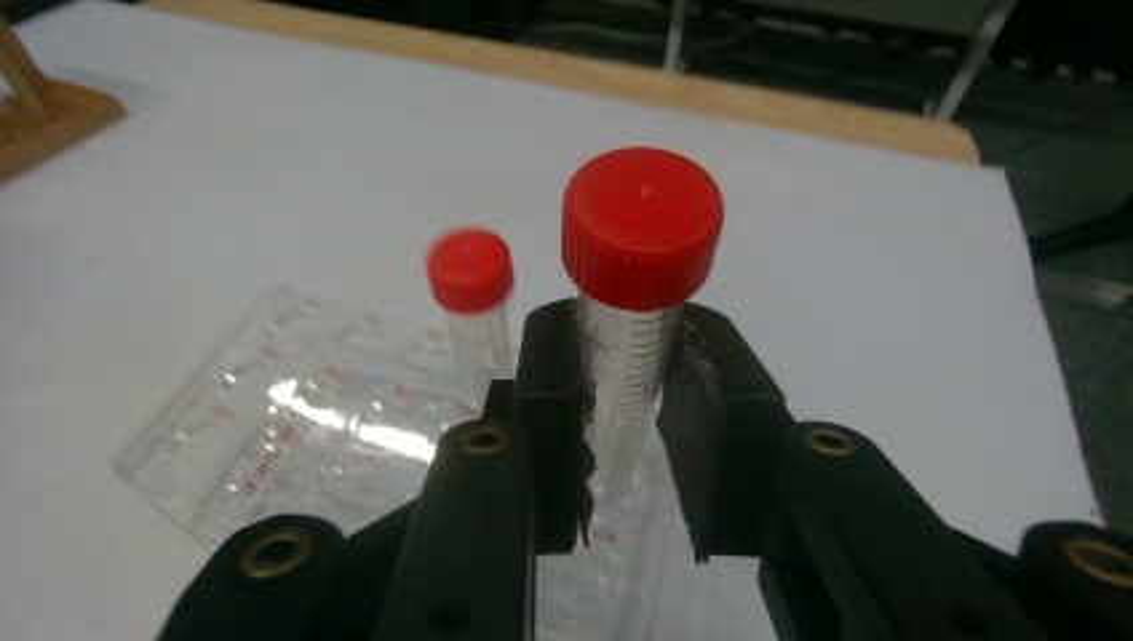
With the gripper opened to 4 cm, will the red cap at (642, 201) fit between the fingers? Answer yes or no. Yes.
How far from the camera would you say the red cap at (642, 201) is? Looks like 6.4 cm.
